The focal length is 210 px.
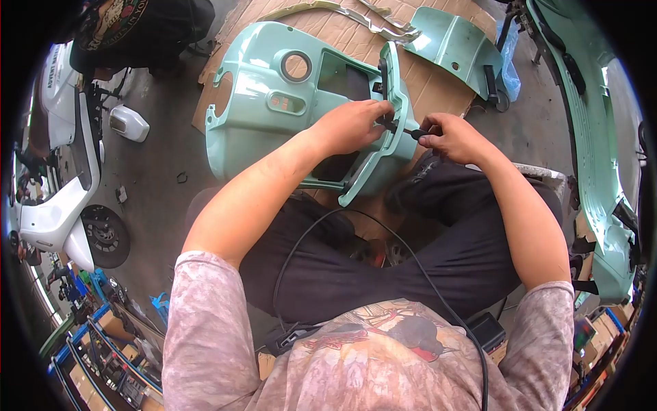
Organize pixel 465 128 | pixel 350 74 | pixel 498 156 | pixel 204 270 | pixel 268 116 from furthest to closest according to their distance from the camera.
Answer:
pixel 350 74, pixel 268 116, pixel 465 128, pixel 498 156, pixel 204 270

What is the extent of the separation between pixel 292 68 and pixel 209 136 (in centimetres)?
43.2

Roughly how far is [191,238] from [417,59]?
2.456 ft

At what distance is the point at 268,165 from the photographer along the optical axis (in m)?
0.27

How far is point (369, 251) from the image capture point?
69.2 cm

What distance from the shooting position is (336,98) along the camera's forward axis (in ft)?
1.45

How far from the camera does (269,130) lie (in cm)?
37.4

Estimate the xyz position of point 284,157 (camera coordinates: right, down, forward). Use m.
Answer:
(-0.063, -0.072, 0.271)

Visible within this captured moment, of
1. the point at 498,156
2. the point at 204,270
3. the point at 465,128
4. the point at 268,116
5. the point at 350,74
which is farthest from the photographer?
the point at 350,74

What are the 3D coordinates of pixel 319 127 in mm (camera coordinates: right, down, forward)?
(-18, -125, 296)

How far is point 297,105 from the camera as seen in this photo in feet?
1.29

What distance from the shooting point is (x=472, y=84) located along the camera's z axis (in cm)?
45.6

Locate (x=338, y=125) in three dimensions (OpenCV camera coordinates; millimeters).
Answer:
(9, -125, 289)

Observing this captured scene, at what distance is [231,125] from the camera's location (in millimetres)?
317

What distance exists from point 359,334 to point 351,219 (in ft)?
1.57

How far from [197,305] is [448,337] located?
0.29 meters

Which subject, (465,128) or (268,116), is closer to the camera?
(465,128)

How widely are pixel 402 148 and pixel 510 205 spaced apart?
37.5cm

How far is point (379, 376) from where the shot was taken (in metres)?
0.17

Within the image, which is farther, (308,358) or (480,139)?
(480,139)

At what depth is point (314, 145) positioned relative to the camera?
0.932 ft

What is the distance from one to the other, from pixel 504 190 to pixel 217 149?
1.590 ft

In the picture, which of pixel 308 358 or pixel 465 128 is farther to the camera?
pixel 465 128
